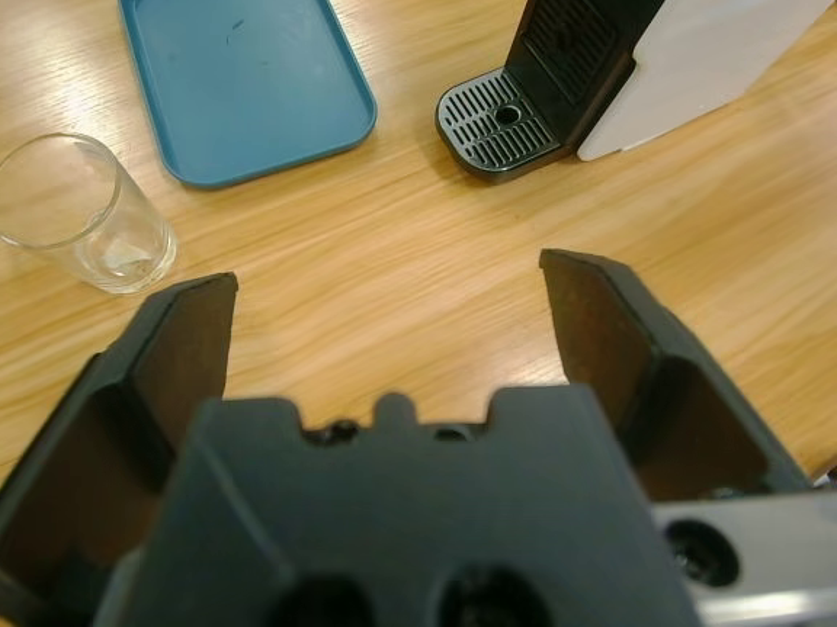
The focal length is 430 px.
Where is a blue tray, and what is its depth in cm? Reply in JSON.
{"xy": [244, 52], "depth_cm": 36.6}
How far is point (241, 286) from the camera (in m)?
0.306
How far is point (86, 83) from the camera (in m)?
0.350
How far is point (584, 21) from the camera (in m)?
0.256
